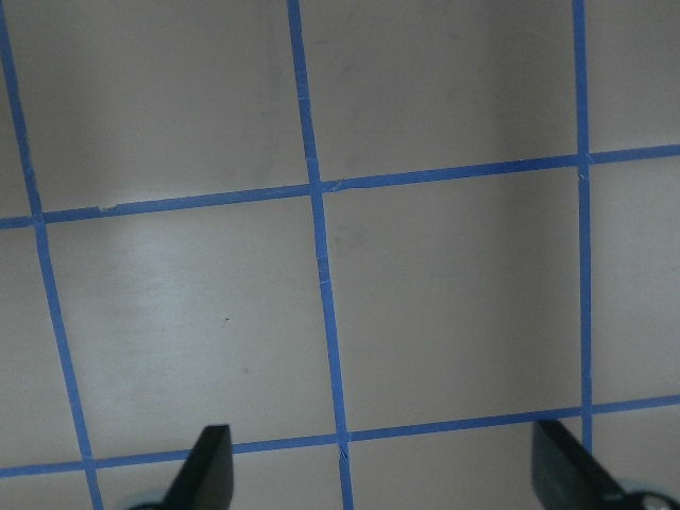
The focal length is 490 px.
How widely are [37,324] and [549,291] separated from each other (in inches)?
18.59

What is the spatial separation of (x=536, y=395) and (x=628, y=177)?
0.718 feet

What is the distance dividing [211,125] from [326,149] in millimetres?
101

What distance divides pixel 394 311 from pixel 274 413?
15.1 cm

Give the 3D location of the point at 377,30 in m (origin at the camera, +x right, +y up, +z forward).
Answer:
(0.030, 0.189, 0.416)

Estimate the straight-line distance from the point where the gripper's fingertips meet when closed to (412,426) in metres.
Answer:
0.340

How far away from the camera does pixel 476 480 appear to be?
1.603 ft

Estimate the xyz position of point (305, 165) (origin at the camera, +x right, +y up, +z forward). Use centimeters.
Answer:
(-3.2, 7.9, 43.4)

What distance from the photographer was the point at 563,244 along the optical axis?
0.451 m

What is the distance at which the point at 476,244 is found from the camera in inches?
17.69

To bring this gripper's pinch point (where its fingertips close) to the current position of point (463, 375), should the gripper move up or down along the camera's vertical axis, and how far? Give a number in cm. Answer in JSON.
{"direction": "down", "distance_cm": 5.7}

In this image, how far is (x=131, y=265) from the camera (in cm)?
44.5

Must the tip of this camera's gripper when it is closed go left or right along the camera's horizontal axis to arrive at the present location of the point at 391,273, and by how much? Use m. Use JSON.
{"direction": "right", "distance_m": 0.033}

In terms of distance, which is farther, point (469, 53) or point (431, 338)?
point (431, 338)

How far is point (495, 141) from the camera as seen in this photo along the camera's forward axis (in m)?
0.434

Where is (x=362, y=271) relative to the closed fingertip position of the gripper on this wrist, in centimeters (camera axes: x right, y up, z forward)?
(0.7, 4.3, 29.1)

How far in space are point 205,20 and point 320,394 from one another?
13.63 inches

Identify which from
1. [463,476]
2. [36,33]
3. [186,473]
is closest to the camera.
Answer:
[186,473]

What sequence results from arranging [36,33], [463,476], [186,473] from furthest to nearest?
[463,476] > [36,33] > [186,473]

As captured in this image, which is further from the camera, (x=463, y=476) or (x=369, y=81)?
(x=463, y=476)

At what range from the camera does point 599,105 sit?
43.1 centimetres

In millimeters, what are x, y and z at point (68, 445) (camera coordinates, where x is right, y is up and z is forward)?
(-263, -183, 472)

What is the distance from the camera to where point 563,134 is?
43.5 centimetres

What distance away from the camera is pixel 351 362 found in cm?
46.5

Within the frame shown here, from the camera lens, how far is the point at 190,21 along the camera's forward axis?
16.20 inches

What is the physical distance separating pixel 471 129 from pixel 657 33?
178 millimetres
